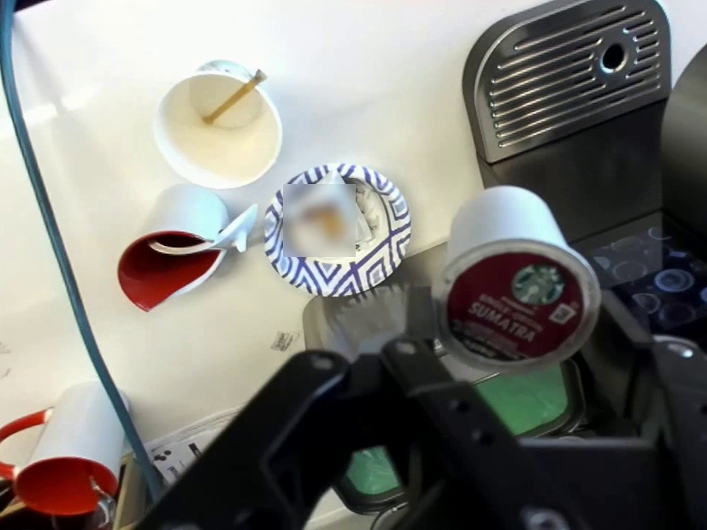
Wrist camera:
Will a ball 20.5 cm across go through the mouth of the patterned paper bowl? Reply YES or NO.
NO

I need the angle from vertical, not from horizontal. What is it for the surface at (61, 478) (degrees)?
59 degrees

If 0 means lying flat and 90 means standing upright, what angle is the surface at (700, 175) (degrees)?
88 degrees

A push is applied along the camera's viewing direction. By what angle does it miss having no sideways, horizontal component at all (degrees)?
33 degrees

